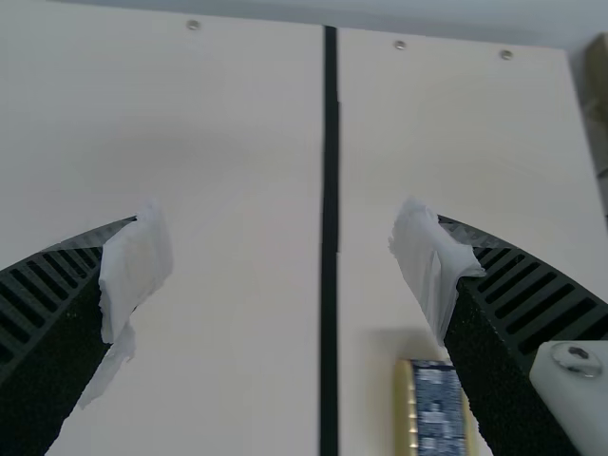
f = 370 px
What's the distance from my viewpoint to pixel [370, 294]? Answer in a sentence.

In this image, the depth of pixel [370, 294] is roughly 37.3 centimeters.

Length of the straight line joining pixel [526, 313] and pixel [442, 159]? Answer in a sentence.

In the real scene, pixel [526, 313] and pixel [442, 159] are separated by 38.4 centimeters, point to point.

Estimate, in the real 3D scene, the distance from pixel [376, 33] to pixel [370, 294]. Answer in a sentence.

A string stretched from pixel [376, 33] to pixel [370, 294] would measure 33.2 centimeters.

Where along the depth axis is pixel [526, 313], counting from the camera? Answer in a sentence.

Pixel [526, 313] sits 7.5 centimeters from the camera.

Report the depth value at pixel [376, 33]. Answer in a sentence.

The estimated depth of pixel [376, 33] from the camera is 47.5 centimeters.

